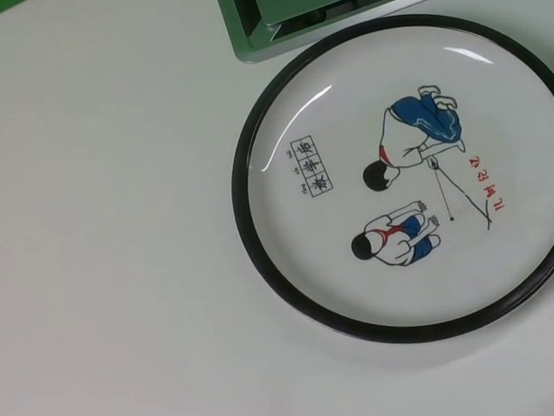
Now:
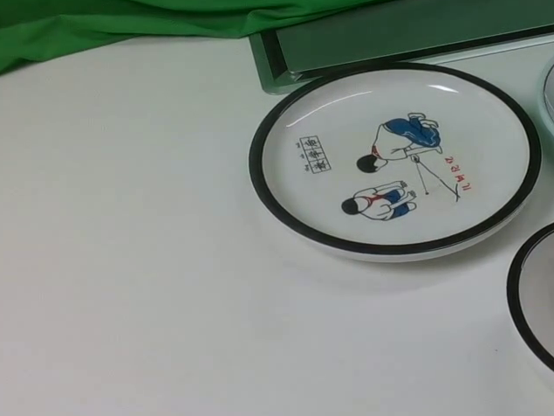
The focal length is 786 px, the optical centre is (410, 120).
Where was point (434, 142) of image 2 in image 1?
[454, 134]
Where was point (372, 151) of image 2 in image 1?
[379, 155]
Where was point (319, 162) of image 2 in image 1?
[318, 177]
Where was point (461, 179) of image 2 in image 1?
[491, 193]
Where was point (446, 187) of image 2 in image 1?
[474, 207]
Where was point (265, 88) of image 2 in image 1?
[238, 53]
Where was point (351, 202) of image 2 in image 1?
[361, 239]
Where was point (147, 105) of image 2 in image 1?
[100, 93]
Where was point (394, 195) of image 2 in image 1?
[413, 224]
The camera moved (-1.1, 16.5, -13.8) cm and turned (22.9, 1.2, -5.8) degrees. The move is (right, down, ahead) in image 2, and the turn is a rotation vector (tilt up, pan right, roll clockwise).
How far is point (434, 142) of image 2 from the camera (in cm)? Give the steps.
Same point in image 1: (454, 134)
Lens distortion: small
Without the rotation = (454, 134) rotated by (-22.9, -1.2, 5.8) degrees = (422, 472)
Disparity in y = 472 - 142 = 330 px
Pixels from centre = 472 - 120 = 352 px
Depth = (focal length * move down - pixels from centre * move ahead) / disparity = (786 * 16.5 - 352 * (-13.8)) / 330 = (12969 - (-4857.6)) / 330 = 17826.6 / 330 = 54.0 cm
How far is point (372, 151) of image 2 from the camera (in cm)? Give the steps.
Same point in image 1: (379, 155)
Lens distortion: small
Without the rotation = (379, 155) rotated by (-22.9, -1.2, 5.8) degrees = (337, 489)
Disparity in y = 489 - 151 = 338 px
Pixels from centre = 489 - 120 = 369 px
Depth = (focal length * move down - pixels from centre * move ahead) / disparity = (786 * 16.5 - 369 * (-13.8)) / 338 = (12969 - (-5092.2)) / 338 = 18061.2 / 338 = 53.4 cm
